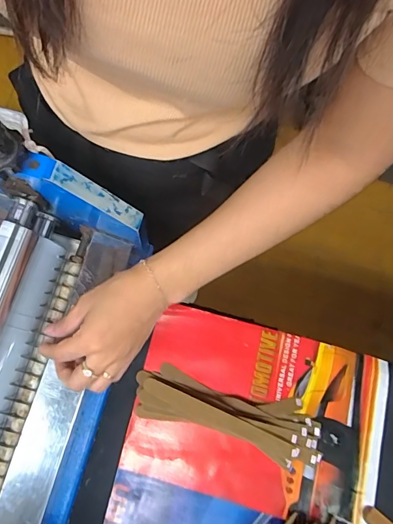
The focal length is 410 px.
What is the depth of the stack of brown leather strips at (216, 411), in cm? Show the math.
Opposite edges: (137, 379), (318, 444)
Physical size ≈ 22.4 cm
Size in the image = √((318 - 137)² + (444 - 379)²) = 192 px
Depth = focal length × physical size / size in the image = 410 × 22.4 / 192 = 47.8 cm
